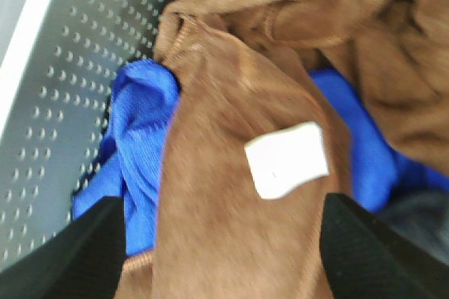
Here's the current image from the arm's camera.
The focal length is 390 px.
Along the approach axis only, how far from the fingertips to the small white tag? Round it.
about 2 in
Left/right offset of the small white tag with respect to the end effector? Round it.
right 1 in
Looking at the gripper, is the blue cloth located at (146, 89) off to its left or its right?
left
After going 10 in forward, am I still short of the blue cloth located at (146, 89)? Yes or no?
no
